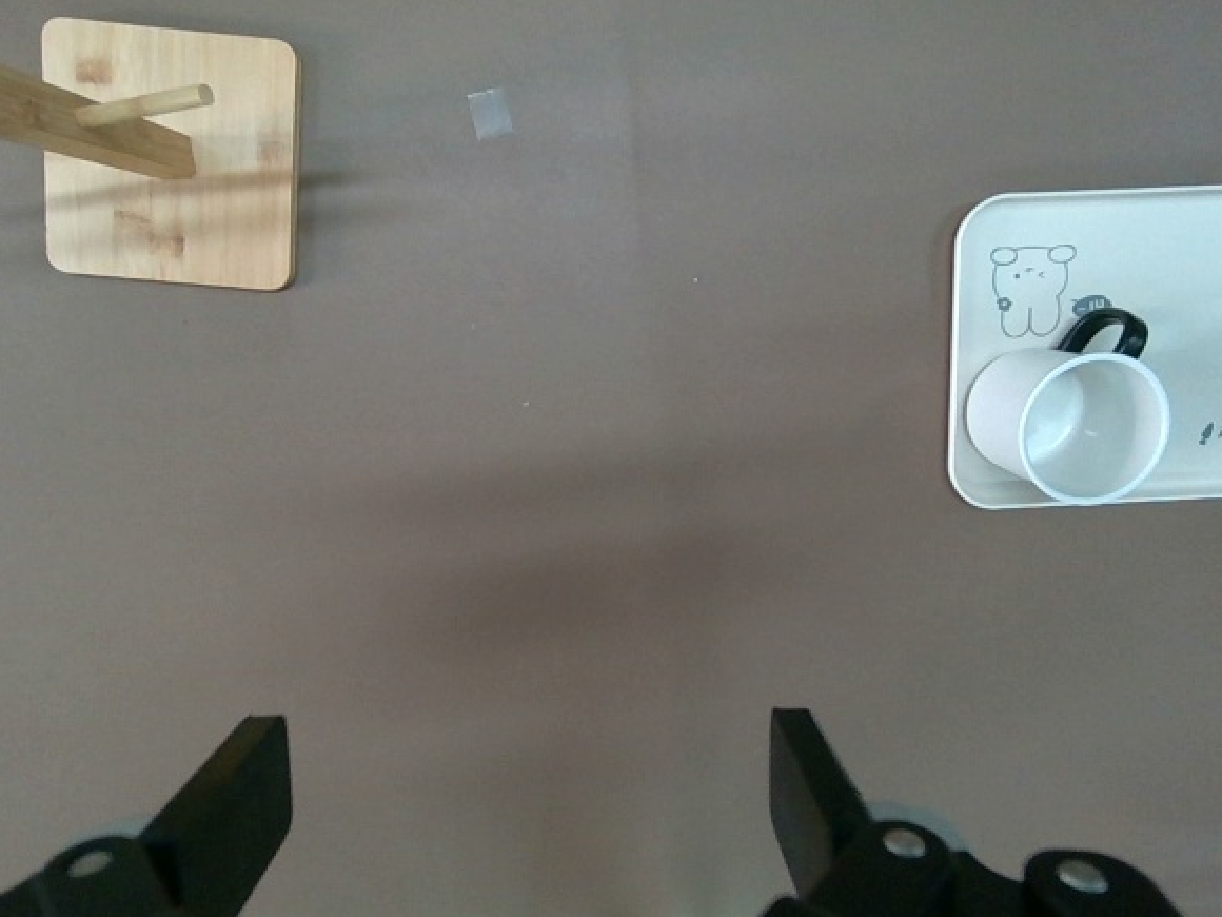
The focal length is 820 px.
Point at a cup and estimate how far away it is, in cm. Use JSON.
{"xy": [1069, 418], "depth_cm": 58.0}
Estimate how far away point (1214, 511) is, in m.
0.595
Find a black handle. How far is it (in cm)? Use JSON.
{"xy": [1092, 323], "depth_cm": 54.6}
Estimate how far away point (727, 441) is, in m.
0.576
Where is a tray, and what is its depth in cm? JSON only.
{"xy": [1157, 254], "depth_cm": 56.1}
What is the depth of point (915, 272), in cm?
56.0
